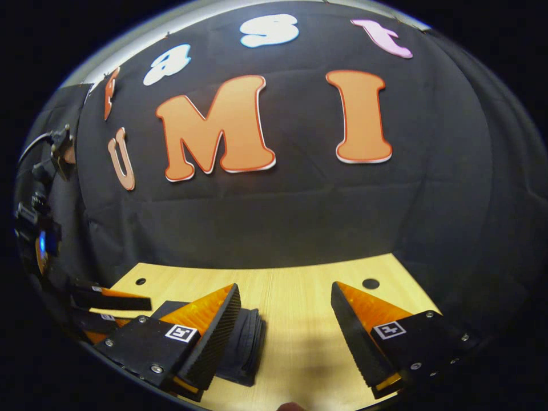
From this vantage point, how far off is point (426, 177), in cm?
About 42.3 cm from the camera.
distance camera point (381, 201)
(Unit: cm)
48.0 cm or so.
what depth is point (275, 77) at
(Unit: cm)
It's about 36.5 cm away.
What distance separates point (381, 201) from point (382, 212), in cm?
Around 4.6 cm.
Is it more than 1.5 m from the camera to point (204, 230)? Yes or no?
No.
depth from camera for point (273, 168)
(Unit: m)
Roughly 0.469 m.
